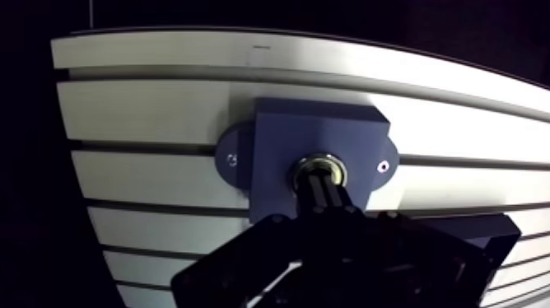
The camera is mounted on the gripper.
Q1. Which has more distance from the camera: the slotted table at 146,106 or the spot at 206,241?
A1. the spot at 206,241

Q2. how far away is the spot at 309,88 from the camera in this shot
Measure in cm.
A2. about 18.2cm

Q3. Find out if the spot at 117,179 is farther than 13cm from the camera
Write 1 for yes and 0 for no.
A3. 1

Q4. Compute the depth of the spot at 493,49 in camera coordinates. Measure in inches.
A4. about 6.9in

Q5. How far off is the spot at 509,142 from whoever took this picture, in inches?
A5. about 8.3in

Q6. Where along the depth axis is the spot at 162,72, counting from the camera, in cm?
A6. about 17.5cm

